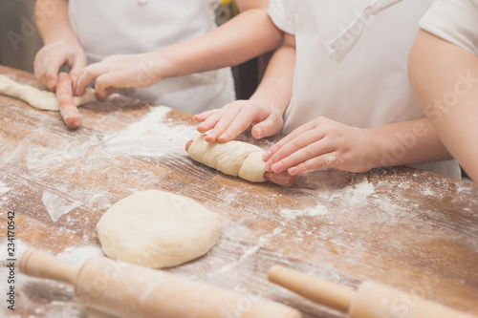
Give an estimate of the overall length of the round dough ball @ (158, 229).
5.5 inches
